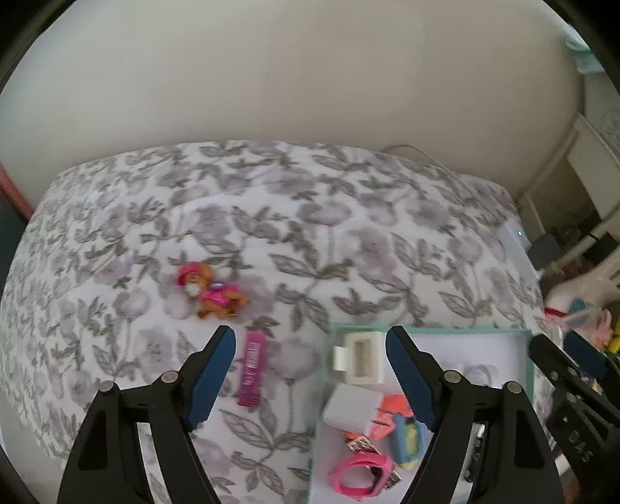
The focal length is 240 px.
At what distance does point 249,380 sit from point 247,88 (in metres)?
0.438

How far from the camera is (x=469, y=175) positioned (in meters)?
0.378

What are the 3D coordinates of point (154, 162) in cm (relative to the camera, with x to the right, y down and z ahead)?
(-30.7, -20.6, 36.6)

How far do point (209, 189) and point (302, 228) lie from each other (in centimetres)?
16.5

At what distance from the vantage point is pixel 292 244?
0.955 ft

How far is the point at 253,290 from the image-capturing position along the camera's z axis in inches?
10.14

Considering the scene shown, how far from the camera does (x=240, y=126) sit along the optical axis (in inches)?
15.05

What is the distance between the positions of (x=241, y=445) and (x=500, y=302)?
383mm

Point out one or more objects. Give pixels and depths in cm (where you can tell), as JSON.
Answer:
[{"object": "white clip", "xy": [360, 358], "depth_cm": 21.0}, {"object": "magenta bar", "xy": [252, 372], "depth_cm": 21.7}, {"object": "pink band", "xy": [360, 475]}, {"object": "toy dog", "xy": [211, 291], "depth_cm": 23.9}, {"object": "white charger", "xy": [355, 406], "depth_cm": 17.9}]

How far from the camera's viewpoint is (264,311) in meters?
0.255

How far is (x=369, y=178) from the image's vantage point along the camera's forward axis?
13.66 inches

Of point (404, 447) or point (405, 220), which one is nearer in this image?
point (404, 447)

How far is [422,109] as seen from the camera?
317 millimetres

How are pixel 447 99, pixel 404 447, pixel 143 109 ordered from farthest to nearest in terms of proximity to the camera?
1. pixel 143 109
2. pixel 447 99
3. pixel 404 447

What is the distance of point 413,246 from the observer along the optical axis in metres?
0.296

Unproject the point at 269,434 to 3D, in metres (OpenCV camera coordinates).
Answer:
(-0.040, 0.172, 0.198)

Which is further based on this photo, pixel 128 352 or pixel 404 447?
pixel 128 352

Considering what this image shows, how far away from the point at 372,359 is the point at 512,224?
340mm
